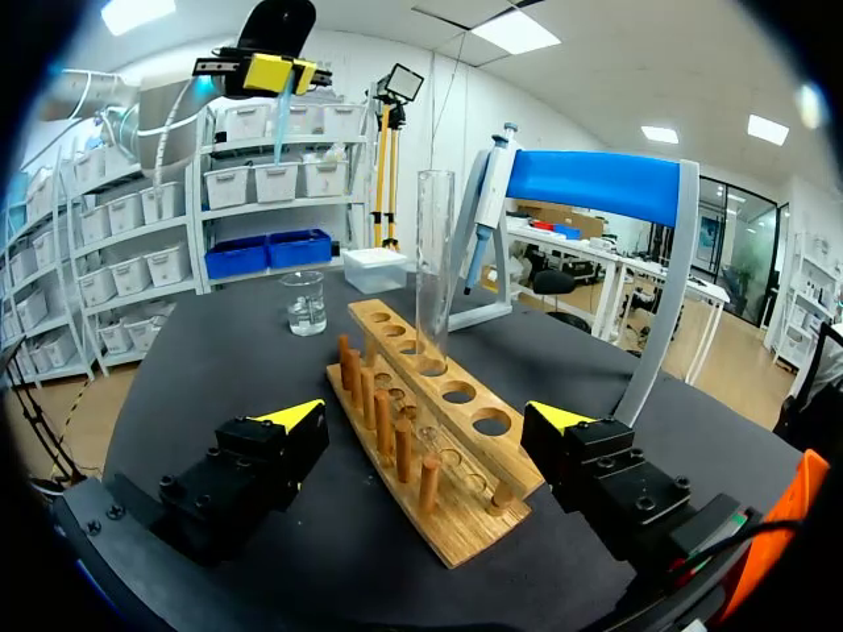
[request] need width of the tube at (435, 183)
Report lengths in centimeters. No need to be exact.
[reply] Best guess: 2 centimeters.
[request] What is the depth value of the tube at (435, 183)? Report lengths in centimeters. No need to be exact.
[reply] 13 centimeters.
